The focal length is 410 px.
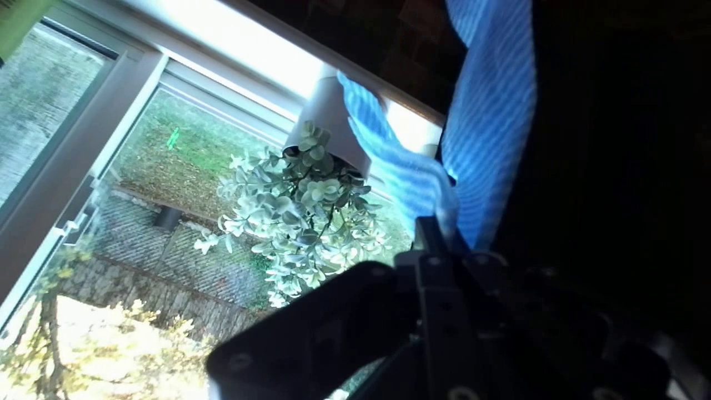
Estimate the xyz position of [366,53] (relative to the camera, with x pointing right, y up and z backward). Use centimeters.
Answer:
(0.9, 17.3, -47.6)

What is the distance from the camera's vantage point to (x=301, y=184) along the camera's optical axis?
0.368m

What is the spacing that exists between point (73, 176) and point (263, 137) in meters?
0.213

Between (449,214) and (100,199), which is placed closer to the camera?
(449,214)

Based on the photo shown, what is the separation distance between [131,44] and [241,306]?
324mm

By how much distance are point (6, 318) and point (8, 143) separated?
0.191 metres

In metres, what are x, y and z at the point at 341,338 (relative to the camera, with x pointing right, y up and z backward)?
(-0.005, -0.037, -0.110)

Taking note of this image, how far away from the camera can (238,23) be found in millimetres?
416

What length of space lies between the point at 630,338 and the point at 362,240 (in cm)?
32.5

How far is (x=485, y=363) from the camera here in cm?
8.0

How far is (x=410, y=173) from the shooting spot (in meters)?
0.173

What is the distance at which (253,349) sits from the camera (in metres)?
0.089

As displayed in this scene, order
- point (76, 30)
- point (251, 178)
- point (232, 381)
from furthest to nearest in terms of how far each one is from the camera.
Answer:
1. point (76, 30)
2. point (251, 178)
3. point (232, 381)

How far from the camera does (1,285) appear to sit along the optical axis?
1.200 ft

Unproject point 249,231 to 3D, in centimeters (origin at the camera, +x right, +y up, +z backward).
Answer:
(-11.3, -3.2, -42.4)

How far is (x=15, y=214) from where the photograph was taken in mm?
383

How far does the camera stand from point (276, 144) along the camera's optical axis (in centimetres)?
53.7

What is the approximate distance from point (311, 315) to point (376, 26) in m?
0.457

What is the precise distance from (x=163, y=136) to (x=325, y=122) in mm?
225

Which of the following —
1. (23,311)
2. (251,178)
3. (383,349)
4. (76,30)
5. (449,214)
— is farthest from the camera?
(76,30)

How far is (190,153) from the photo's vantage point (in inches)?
19.85

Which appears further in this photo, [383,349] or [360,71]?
[360,71]

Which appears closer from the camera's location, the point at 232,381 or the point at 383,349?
the point at 232,381
